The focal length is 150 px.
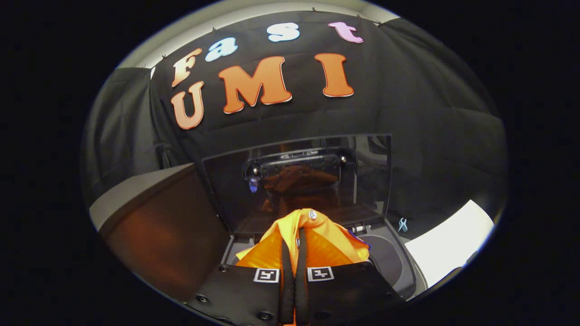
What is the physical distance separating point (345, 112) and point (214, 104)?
0.758m

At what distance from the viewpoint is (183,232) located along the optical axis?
19.3 centimetres

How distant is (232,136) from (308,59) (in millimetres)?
668

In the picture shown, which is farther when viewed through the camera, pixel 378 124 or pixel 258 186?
pixel 378 124

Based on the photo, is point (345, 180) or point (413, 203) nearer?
point (345, 180)

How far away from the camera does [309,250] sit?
0.092 metres

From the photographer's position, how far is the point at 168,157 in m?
0.858

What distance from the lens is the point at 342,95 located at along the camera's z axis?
0.658m

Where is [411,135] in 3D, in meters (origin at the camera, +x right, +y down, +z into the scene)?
(0.723, -0.237, 0.679)

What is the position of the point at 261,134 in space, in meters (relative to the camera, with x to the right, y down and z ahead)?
(-0.176, -0.215, 0.774)

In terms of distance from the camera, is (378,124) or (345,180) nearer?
(345,180)

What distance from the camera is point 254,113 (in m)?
0.728

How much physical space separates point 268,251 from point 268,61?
907 millimetres

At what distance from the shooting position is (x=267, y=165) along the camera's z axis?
284 millimetres

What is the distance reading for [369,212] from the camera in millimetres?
300

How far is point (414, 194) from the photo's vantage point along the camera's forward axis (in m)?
0.800

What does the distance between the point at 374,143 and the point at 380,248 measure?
263mm
